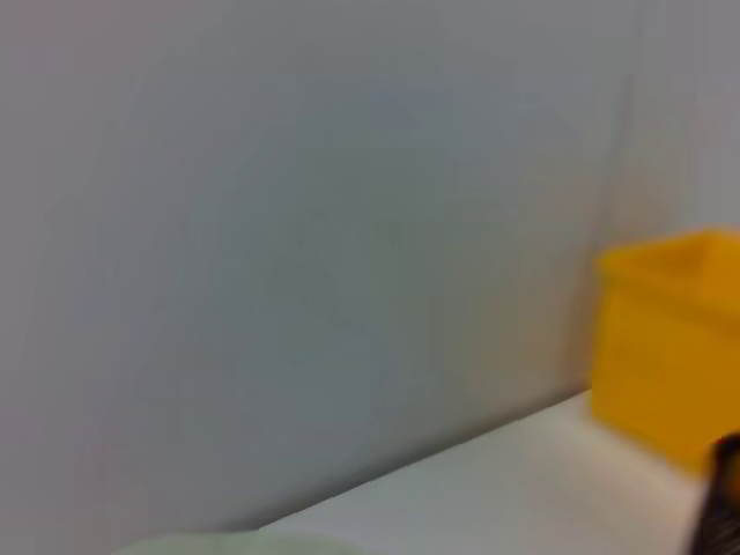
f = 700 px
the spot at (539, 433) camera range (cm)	48
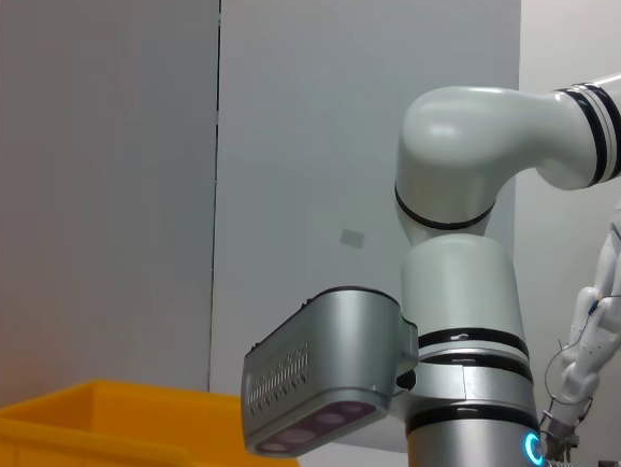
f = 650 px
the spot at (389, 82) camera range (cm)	86
